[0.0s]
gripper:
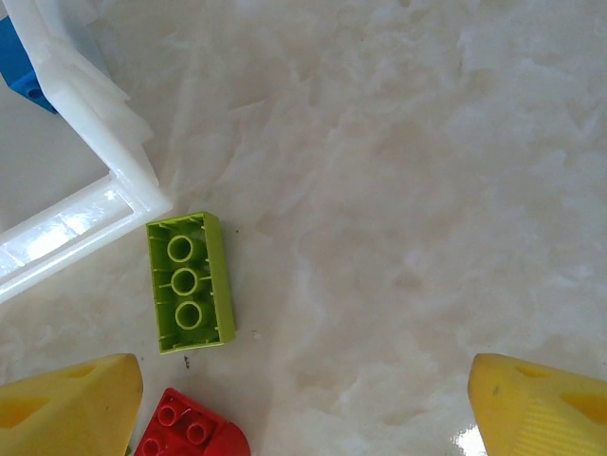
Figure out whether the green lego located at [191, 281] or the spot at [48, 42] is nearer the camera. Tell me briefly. Looks like the spot at [48, 42].
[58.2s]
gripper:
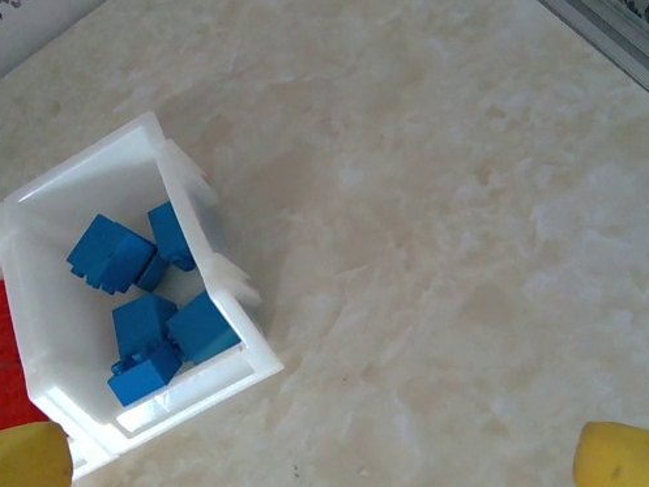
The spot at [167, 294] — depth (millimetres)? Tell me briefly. It's about 374 mm away.
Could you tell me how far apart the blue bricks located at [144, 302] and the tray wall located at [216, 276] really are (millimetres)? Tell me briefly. That's roughly 86 mm.
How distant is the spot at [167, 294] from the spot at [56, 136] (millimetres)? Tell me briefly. approx 208 mm
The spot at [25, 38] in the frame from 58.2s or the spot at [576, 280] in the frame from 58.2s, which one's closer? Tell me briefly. It looks like the spot at [576, 280] in the frame from 58.2s is nearer.
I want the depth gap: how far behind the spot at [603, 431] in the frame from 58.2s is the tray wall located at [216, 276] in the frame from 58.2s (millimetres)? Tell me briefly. By about 195 mm.
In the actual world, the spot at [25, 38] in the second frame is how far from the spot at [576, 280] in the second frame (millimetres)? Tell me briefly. 544 mm
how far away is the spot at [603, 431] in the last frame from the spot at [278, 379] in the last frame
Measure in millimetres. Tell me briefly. Close to 266 mm.
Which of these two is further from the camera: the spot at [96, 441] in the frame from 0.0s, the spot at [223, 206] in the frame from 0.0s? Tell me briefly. The spot at [223, 206] in the frame from 0.0s is deeper.
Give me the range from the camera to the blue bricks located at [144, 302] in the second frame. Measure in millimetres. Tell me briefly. It's about 339 mm away.
